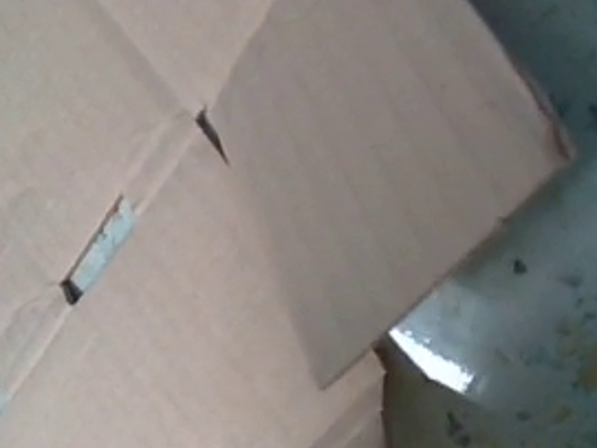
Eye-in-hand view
Question: How long would a straight line from pixel (x=565, y=292) to the cardboard at (x=20, y=107) be?
A) 0.088 metres
B) 0.166 metres
C) 0.047 metres
D) 0.025 metres
Answer: A) 0.088 metres

Question: From the camera, how far is the cardboard at (x=20, y=107)?
A) 0.136 metres
B) 0.277 metres
Answer: A) 0.136 metres

Question: How far away from the viewer does pixel (x=503, y=224) sit?
A) 0.056 metres
B) 0.092 metres
C) 0.034 metres
D) 0.153 metres
Answer: B) 0.092 metres

